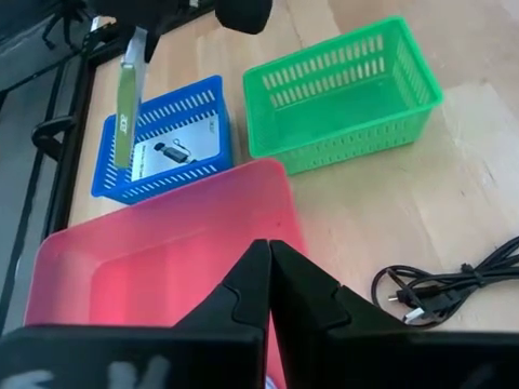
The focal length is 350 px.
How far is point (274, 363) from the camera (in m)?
0.268
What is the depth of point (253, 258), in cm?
9.1
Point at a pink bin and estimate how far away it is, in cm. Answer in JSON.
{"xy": [131, 266], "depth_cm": 36.9}
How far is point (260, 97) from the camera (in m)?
0.364
